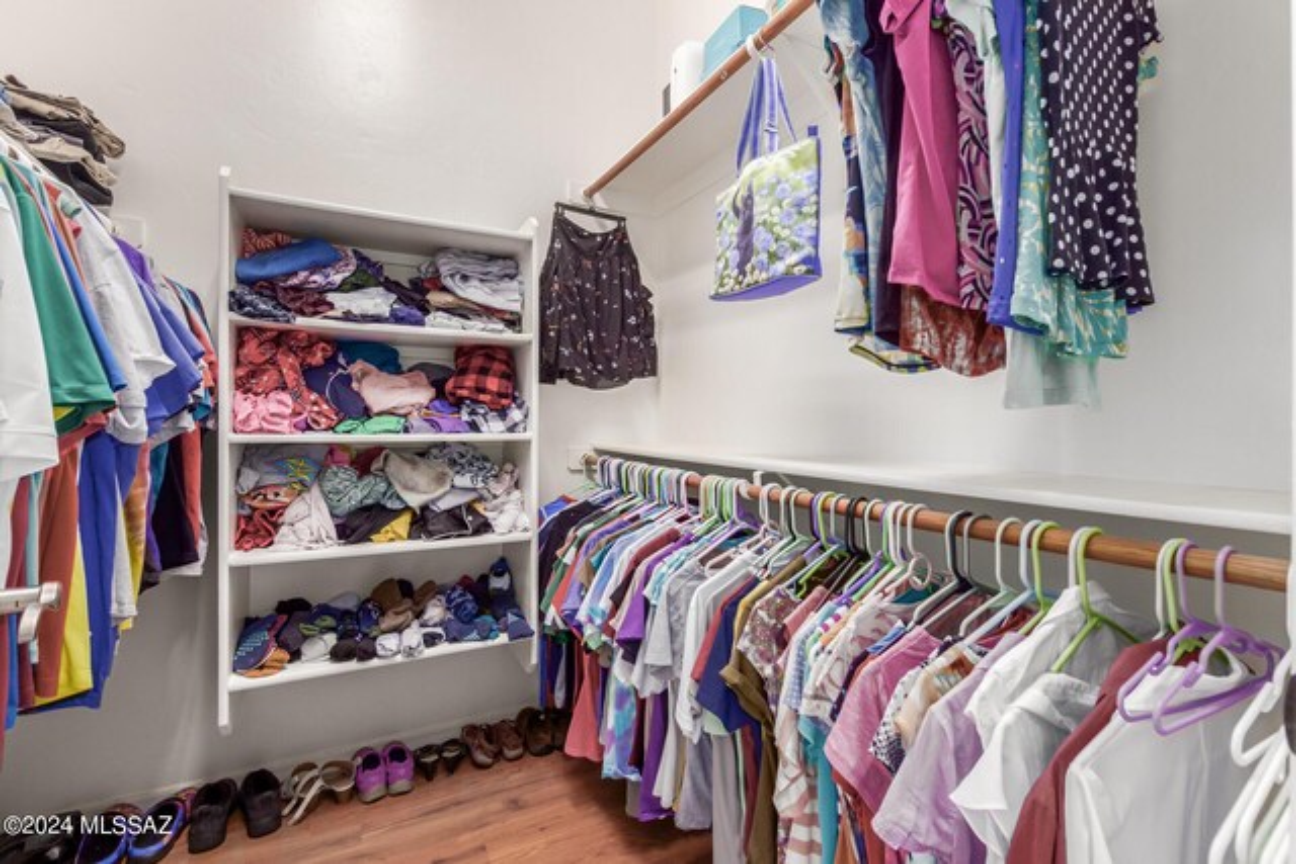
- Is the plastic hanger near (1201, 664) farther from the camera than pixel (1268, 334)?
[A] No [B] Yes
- [A] No
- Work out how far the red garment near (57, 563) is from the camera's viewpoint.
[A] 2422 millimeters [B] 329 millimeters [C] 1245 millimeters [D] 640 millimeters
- [C] 1245 millimeters
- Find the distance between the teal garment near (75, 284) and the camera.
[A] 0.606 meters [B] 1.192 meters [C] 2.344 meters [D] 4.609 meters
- [B] 1.192 meters
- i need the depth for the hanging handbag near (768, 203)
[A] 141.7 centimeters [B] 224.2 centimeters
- [A] 141.7 centimeters
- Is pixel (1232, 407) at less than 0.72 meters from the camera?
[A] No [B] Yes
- [A] No
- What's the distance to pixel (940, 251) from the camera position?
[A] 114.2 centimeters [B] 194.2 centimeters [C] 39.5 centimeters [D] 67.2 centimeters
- [A] 114.2 centimeters
